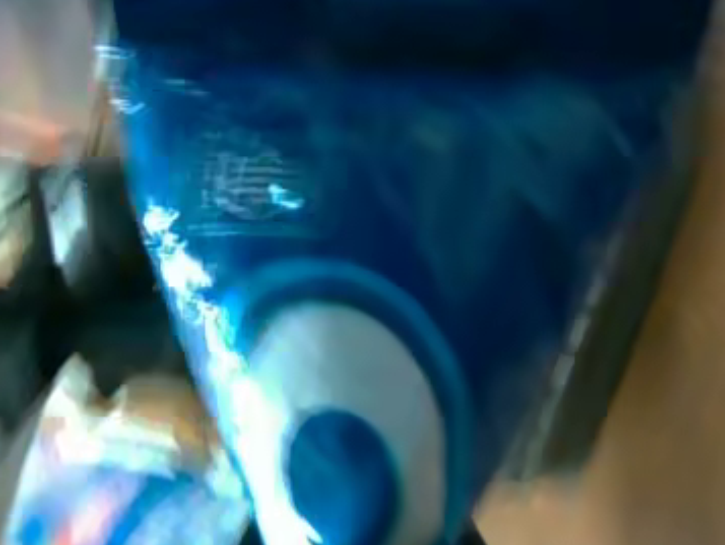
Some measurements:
Where along the depth axis is the bag at pixel (388, 243), counting from the camera? If it isn't there, say "N/A".
Around 6.7 centimetres
